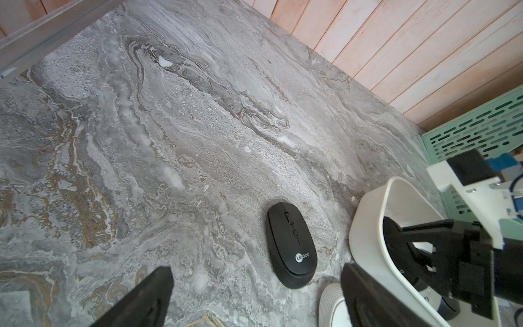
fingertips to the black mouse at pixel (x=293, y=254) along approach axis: 82 millimeters
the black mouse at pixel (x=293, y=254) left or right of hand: right
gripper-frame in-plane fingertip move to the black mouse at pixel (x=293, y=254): right: 41 millimeters / down: 90 millimeters
